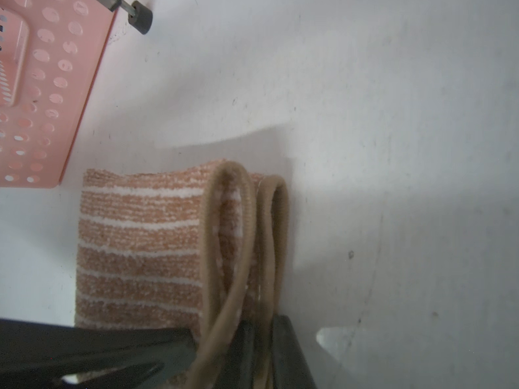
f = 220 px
How far above or below the gripper's pointing line does the square dishcloth at pixel (141,247) sit in the in-hand camera? Up: 2.4 cm
How far above or below the gripper's pointing line does the pink basket at pixel (1,96) sit in the in-hand camera? Up: 7.6 cm
if the hand moves 6 cm straight ahead, does it still fall short of the pink basket at pixel (1,96) Yes
